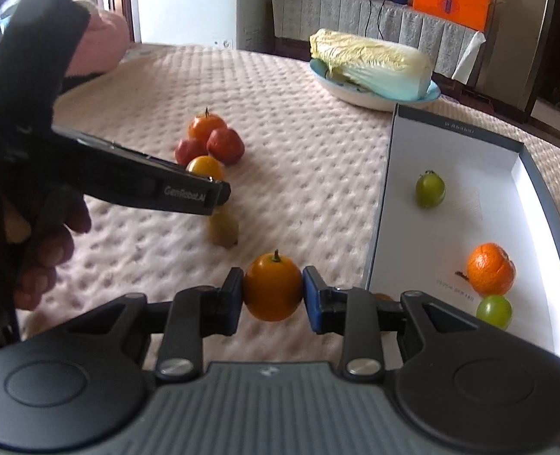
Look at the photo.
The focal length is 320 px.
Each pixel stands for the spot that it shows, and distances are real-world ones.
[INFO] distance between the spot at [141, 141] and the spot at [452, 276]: 13.0 inches
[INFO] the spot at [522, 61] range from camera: 54.0 inches
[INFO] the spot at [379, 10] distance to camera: 52.7 inches
